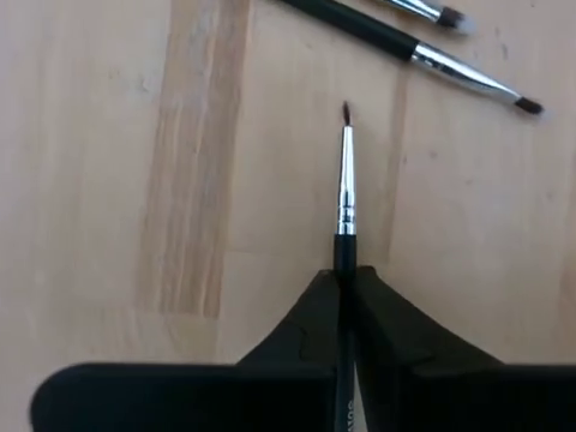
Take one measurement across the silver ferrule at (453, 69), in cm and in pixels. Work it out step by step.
Physical span ≈ 2.8 cm
Endpoints: (414, 50), (516, 101)
Apparent span = √((516 - 414)² + (101 - 50)²) = 114 px
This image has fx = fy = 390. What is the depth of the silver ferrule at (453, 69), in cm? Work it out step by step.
Distance = focal length · physical span / apparent span = 390 · 2.8 / 114 = 9.6 cm
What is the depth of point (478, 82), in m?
0.094
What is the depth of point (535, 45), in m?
0.093
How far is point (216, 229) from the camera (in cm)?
9.8
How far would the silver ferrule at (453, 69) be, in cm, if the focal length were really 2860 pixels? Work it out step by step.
Distance = focal length · physical span / apparent span = 2860 · 2.8 / 114 = 70.2 cm
